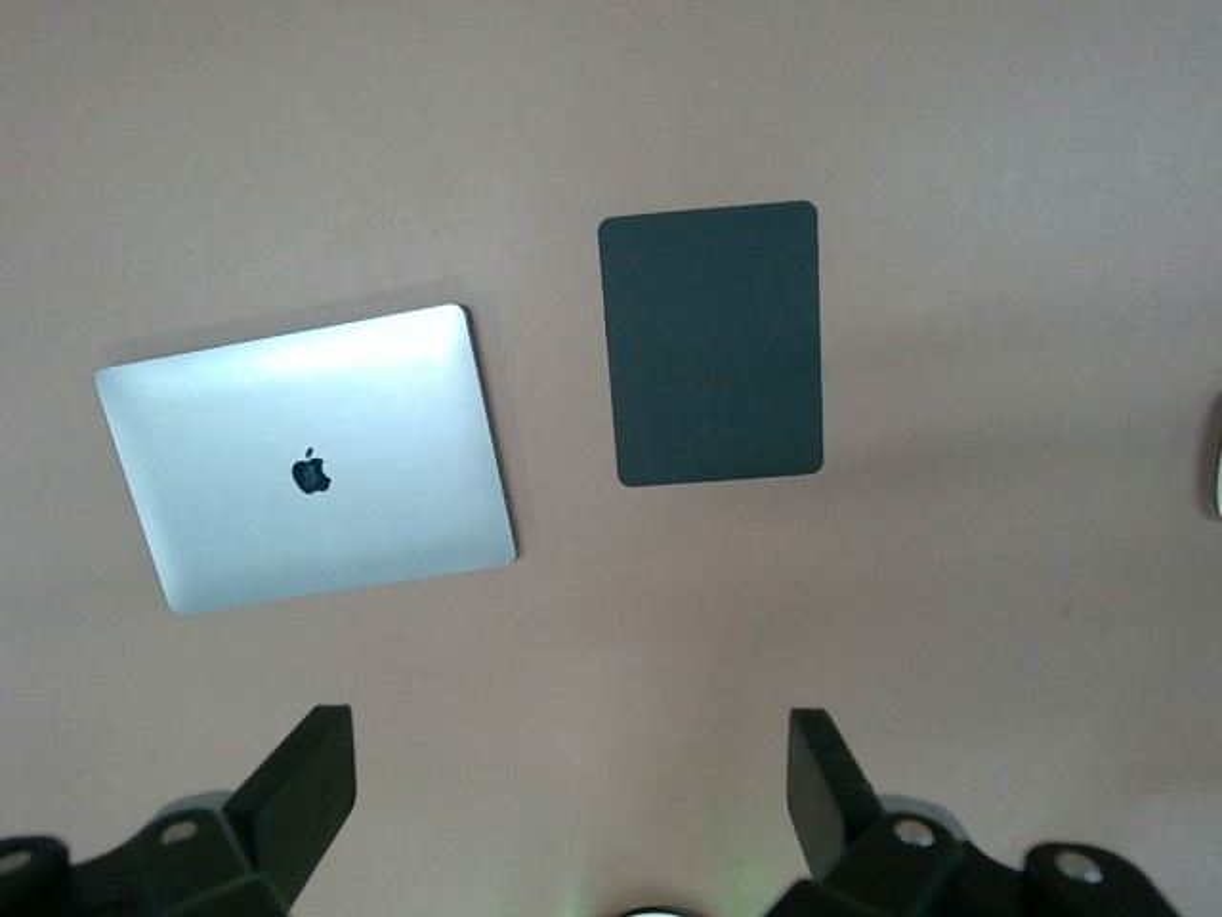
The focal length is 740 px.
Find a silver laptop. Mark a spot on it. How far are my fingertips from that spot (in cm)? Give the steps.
Where the fingertips would meet: pixel (570, 746), depth: about 16.4 cm
Silver laptop: pixel (308, 463), depth: about 59.5 cm
Forward = object depth - fingertip depth = 59.5 - 16.4 = 43.1 cm
Right of the fingertips: about -23.9 cm
Down from the fingertips: about -6.5 cm
Straight-line distance = sqrt(forward^2 + right^2 + down^2) = sqrt(43.1^2 + (-23.9)^2 + (-6.5)^2) = 49.7 cm
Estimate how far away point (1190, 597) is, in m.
0.611
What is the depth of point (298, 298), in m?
0.576
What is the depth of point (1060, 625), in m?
0.619
